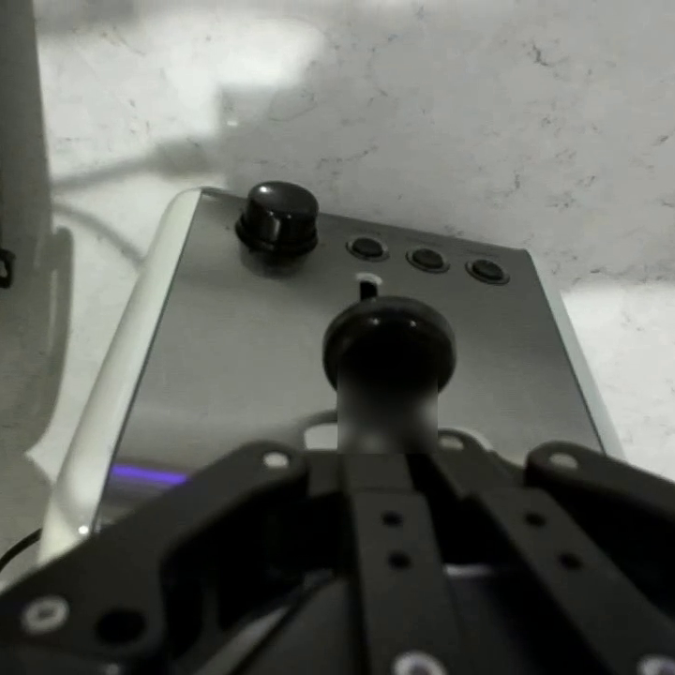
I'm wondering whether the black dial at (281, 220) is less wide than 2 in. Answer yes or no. Yes
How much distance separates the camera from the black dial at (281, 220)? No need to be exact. 23 cm, roughly.
